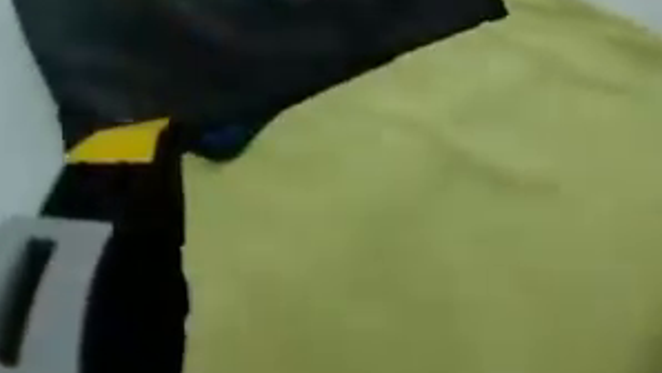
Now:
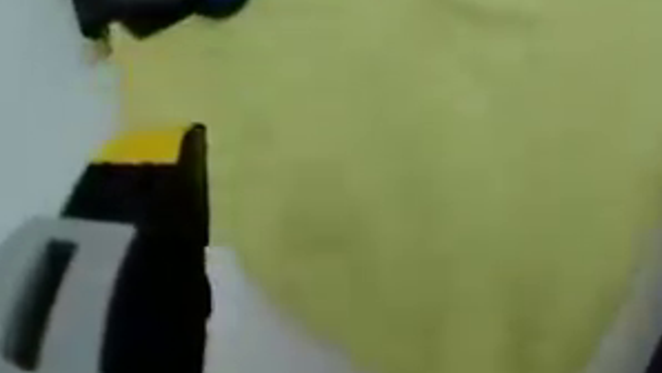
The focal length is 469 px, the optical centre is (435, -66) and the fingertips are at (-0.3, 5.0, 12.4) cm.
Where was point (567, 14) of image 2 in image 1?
[583, 175]
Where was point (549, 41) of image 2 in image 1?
[562, 205]
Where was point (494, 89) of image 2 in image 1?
[503, 261]
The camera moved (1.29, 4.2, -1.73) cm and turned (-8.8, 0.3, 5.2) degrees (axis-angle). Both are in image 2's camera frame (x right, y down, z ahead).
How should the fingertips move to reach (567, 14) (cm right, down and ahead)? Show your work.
In image 1: (583, 175)
Lens distortion: too large to triangulate
Depth ~ 24.5 cm
Right of the camera ~ 7.2 cm
Down from the camera ~ 4.4 cm
From the fingertips = (right, down, depth) - fingertips = (7.2, 4.4, 24.5) - (-0.3, 5.0, 12.4) = (7.5, -0.6, 12.1) cm
Between the fingers? no
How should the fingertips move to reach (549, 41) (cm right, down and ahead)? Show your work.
In image 1: (562, 205)
Lens distortion: too large to triangulate
Depth ~ 22.7 cm
Right of the camera ~ 5.7 cm
Down from the camera ~ 5.4 cm
From the fingertips = (right, down, depth) - fingertips = (5.7, 5.4, 22.7) - (-0.3, 5.0, 12.4) = (6.0, 0.4, 10.3) cm
Between the fingers? no
